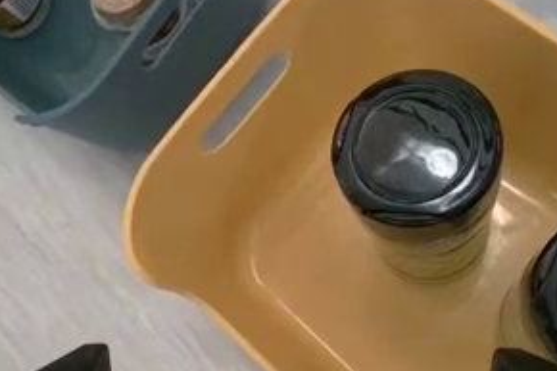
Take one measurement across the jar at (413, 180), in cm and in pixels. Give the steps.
Real size ≈ 4.1 cm
Edge pixels: (359, 215), (498, 126)
Size in pixels = √((498 - 359)² + (215 - 126)²) = 165 px
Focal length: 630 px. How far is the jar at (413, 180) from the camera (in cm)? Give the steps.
Distance from the camera = focal length · real size / size in pixels = 630 · 4.1 / 165 = 15.7 cm
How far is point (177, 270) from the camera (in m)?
0.23
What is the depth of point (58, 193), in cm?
32.5
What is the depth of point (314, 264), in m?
0.27
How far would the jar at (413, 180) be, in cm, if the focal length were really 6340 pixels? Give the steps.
Distance from the camera = focal length · real size / size in pixels = 6340 · 4.1 / 165 = 157.5 cm
